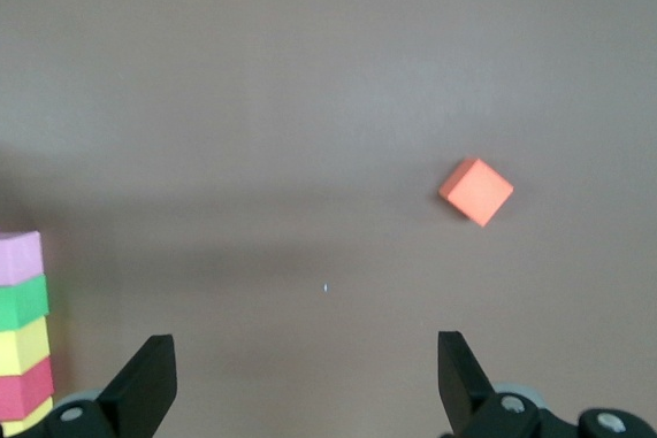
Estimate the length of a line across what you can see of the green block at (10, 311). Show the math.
Real span ≈ 5.8 cm
Opposite edges: (6, 287), (14, 329)
Apparent span = √((14 − 6)² + (329 − 287)²) = 43 px
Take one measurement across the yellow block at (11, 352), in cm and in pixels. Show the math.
Real span ≈ 6.1 cm
Opposite edges: (7, 331), (16, 375)
Apparent span = √((16 − 7)² + (375 − 331)²) = 45 px
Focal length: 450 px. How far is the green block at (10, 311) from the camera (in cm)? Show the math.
Distance from the camera = focal length × real span ÷ apparent span = 450 × 5.8 ÷ 43 = 60.7 cm
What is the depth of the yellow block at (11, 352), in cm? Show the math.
Distance from the camera = focal length × real span ÷ apparent span = 450 × 6.1 ÷ 45 = 61.0 cm
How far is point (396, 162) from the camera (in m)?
0.617
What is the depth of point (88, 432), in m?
0.096
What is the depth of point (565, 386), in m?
0.638
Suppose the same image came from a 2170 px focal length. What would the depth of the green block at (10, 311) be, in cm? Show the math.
Distance from the camera = focal length × real span ÷ apparent span = 2170 × 5.8 ÷ 43 = 292.7 cm
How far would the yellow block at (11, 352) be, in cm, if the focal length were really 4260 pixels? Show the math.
Distance from the camera = focal length × real span ÷ apparent span = 4260 × 6.1 ÷ 45 = 577.5 cm
